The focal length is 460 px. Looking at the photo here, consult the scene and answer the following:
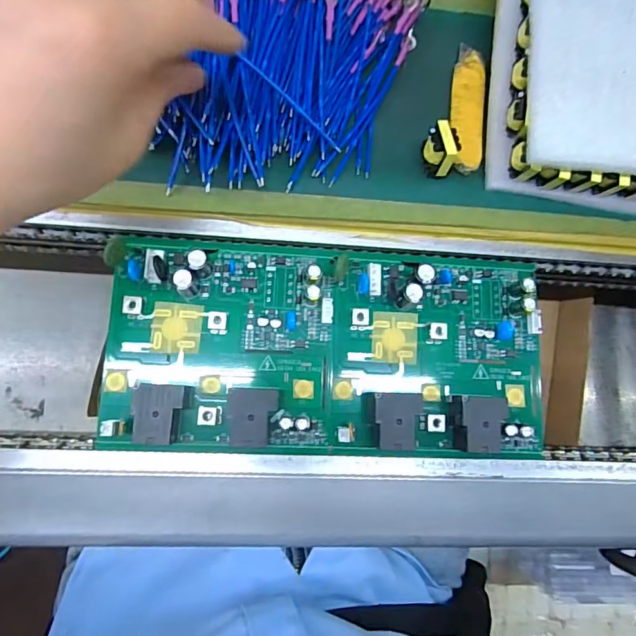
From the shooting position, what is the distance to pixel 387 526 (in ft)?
0.824

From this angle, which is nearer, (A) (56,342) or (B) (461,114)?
(B) (461,114)

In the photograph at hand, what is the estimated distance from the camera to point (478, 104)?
30.2 cm

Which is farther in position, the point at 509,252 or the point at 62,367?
the point at 62,367

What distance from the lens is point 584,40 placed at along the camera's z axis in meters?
0.259

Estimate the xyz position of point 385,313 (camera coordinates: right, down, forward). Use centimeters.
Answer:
(4.2, -0.3, 28.2)

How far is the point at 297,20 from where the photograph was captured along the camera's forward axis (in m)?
0.276

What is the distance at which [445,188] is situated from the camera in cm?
28.9

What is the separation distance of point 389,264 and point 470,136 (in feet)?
0.331

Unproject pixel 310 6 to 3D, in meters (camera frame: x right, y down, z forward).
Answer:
(-0.004, -0.188, 0.277)

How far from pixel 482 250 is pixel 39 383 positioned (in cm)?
33.8

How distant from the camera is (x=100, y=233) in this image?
27.7 centimetres

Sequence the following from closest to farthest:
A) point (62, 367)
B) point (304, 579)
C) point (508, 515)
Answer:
1. point (508, 515)
2. point (304, 579)
3. point (62, 367)

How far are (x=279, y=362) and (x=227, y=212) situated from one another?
0.094 meters

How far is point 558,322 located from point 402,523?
0.811 feet

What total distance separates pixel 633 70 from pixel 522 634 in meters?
0.795

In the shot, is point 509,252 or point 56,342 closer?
point 509,252

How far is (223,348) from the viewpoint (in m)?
0.269

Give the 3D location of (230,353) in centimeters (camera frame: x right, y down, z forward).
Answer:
(-5.2, 2.1, 26.9)

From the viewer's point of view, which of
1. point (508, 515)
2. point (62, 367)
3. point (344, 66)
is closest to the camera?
point (508, 515)

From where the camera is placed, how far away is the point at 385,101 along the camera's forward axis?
0.300 meters

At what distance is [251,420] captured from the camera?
24.5cm

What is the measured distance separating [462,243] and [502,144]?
2.56 inches
